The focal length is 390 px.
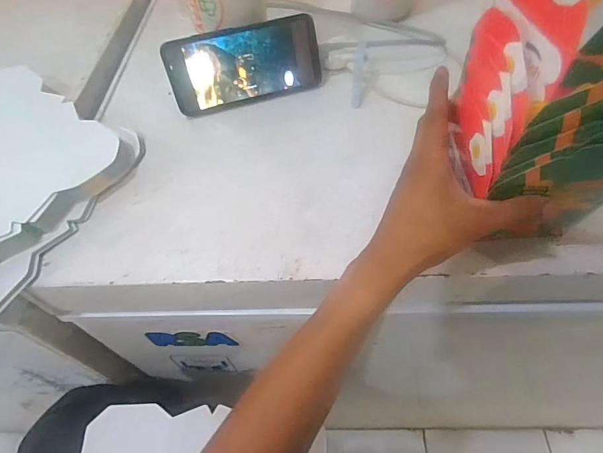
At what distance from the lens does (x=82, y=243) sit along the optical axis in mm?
367

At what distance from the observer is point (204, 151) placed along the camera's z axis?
0.43 m

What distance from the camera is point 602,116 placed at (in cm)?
21.6

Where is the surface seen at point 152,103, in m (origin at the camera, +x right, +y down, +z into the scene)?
(-0.182, -0.151, 0.484)

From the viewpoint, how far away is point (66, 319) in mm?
403

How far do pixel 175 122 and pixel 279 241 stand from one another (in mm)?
215

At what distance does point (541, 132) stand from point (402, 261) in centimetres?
12.0

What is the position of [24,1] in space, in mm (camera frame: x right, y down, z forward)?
(-450, -365, 651)

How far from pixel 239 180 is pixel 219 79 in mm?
129

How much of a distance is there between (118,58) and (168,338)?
1.316 feet

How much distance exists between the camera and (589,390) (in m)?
0.81

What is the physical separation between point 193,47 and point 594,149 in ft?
1.24

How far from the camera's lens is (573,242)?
0.34 m

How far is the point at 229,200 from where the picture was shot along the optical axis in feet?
1.28

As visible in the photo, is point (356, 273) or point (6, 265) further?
point (6, 265)

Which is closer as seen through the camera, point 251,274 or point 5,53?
point 251,274

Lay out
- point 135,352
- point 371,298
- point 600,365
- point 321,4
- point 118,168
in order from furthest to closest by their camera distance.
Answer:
1. point 600,365
2. point 321,4
3. point 135,352
4. point 118,168
5. point 371,298

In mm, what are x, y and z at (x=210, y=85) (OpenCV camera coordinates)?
(-103, -159, 445)

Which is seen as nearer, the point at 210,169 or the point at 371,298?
the point at 371,298

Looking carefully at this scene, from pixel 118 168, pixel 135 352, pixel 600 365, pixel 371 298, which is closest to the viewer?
pixel 371 298

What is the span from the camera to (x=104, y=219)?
0.38 metres

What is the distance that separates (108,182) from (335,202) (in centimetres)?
22.6

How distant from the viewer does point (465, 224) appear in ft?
0.91
